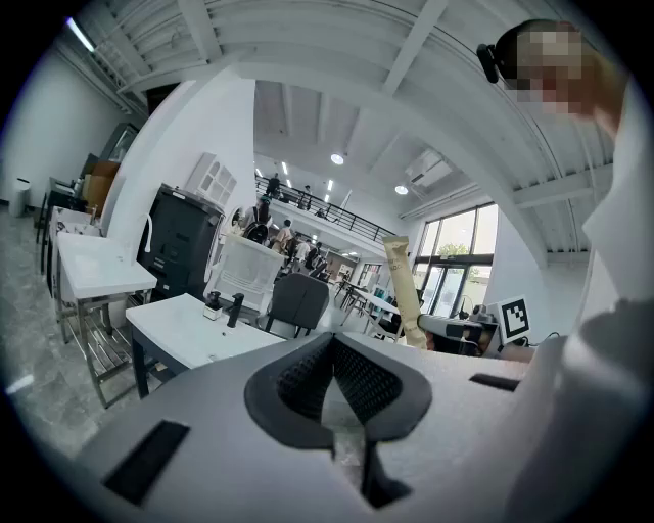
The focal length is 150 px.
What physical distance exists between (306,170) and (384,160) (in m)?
3.11

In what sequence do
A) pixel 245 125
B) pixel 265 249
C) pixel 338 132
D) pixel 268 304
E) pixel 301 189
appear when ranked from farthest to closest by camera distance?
pixel 301 189 > pixel 338 132 > pixel 245 125 > pixel 268 304 > pixel 265 249

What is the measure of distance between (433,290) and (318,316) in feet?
16.00

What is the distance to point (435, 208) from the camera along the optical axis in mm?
5053

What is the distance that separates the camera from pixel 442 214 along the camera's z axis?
4.94 m

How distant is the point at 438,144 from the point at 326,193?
4.66 m

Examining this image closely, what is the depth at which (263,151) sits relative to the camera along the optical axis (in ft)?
17.40

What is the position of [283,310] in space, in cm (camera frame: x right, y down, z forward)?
(-33.3, 37.5, 109.1)

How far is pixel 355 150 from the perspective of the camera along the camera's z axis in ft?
16.77

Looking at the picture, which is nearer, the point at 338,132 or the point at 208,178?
the point at 208,178

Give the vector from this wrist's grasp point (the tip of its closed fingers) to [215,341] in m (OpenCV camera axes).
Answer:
(-0.479, 0.289, 0.403)

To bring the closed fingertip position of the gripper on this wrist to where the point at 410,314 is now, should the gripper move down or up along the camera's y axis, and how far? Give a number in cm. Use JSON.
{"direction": "down", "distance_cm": 4.1}

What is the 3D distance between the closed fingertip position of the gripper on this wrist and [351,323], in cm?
322.6

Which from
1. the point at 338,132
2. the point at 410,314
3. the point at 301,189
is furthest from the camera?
the point at 301,189

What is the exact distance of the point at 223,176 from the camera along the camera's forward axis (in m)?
2.30

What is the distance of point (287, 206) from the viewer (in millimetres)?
6089

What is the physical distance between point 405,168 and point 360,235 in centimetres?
319.9

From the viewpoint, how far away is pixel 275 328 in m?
1.65

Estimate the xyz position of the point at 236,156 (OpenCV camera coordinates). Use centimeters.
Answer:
(-186.6, -209.3, 252.1)

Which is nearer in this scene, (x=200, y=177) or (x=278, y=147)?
(x=200, y=177)

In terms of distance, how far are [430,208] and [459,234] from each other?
5.164 feet

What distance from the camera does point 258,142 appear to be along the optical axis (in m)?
5.11

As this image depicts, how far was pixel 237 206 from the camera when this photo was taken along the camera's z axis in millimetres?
3262

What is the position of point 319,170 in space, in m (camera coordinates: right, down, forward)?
(-0.378, -3.684, 5.814)

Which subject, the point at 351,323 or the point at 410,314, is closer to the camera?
the point at 410,314

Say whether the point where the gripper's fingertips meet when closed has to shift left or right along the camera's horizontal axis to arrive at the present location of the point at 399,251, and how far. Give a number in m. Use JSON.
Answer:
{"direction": "right", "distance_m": 0.110}

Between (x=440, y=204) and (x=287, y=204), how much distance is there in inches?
233.58
